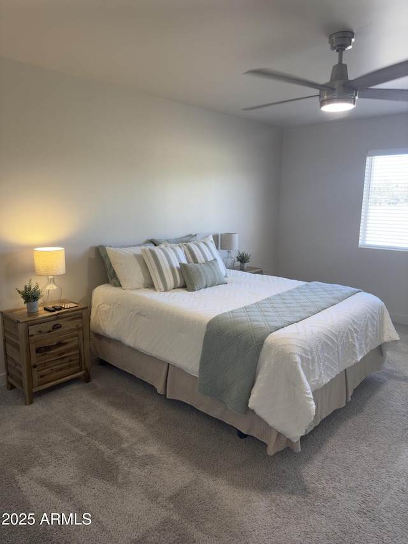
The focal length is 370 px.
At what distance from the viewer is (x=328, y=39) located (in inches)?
94.2

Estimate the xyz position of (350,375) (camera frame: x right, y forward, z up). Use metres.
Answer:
(1.10, 2.79, -0.78)

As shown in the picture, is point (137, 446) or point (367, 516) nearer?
point (367, 516)

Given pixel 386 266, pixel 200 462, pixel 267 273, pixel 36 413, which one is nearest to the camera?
pixel 200 462

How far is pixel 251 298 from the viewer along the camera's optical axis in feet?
10.1

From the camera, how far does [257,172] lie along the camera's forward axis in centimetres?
527

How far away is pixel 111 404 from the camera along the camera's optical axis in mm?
2811

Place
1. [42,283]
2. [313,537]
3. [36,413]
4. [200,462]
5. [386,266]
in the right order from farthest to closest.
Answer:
[386,266] → [42,283] → [36,413] → [200,462] → [313,537]

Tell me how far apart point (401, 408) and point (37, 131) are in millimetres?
3595

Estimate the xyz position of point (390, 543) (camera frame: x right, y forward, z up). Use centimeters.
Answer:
(85, 169, -124)

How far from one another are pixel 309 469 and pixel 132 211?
2.75 meters

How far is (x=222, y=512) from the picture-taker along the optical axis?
6.07ft

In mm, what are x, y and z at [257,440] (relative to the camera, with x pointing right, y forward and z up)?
(343, 2393, -1085)

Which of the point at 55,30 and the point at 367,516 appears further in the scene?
the point at 55,30

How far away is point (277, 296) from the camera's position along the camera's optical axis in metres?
3.09

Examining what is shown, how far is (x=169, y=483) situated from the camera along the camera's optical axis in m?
2.03

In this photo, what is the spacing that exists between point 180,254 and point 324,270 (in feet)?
8.84

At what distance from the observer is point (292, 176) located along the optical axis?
5.58 m

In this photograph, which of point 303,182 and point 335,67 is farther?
point 303,182

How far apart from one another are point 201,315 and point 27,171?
1.85 metres

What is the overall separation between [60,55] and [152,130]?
49.1 inches

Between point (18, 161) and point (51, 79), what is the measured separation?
0.75 m

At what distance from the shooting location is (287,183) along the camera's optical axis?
5.65 metres
